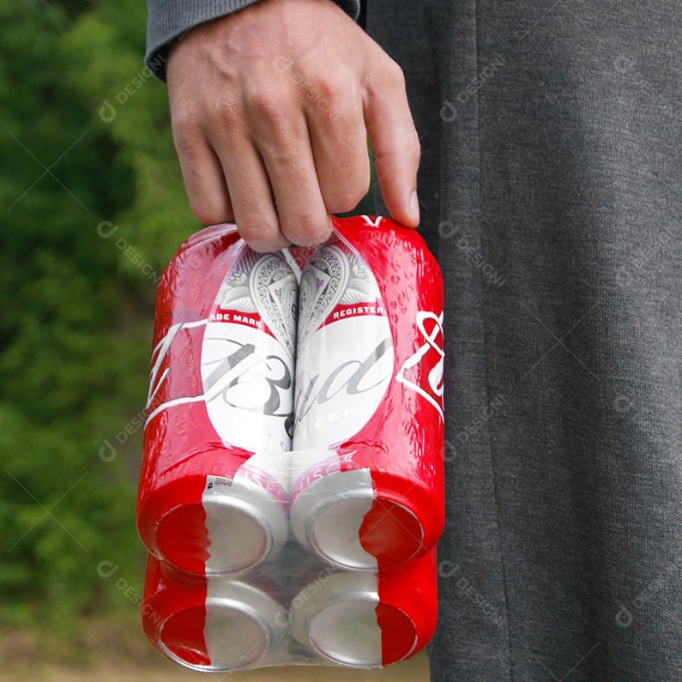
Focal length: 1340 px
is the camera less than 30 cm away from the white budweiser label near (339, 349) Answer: nope
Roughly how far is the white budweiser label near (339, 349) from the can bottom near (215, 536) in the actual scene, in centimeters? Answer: 9.9
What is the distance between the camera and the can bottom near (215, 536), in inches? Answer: 22.2
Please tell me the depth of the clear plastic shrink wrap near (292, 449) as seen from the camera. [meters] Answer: 0.587
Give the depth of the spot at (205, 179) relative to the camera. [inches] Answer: 22.7
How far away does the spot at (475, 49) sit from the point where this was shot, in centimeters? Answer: 63.7
